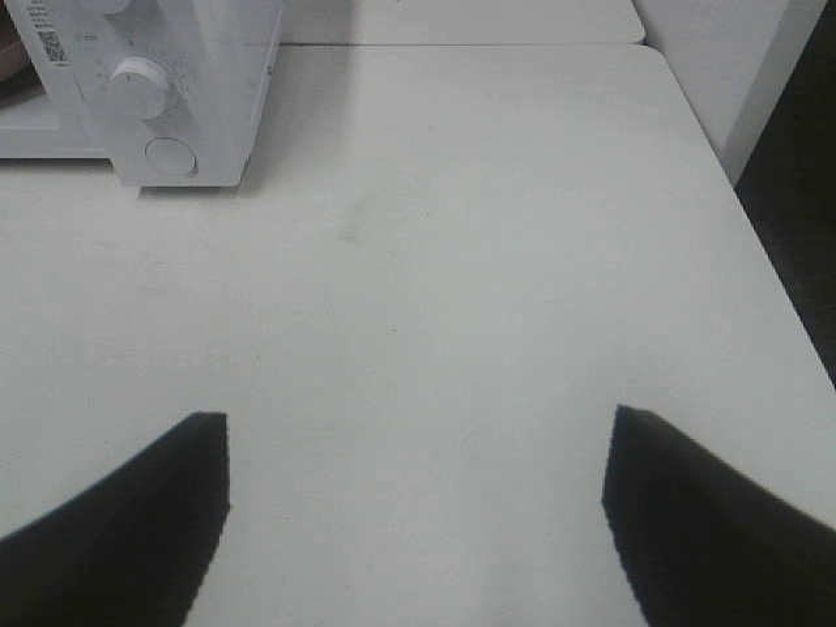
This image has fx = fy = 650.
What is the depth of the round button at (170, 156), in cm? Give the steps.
Physical span ≈ 3.6 cm
Endpoints: (146, 156), (195, 156)
Apparent span = 195 - 146 = 49 px
Depth = focal length × physical span / apparent span = 650 × 3.6 / 49 = 47.8 cm
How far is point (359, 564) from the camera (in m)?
0.34
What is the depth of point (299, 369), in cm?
42.4
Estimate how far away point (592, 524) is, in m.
0.36
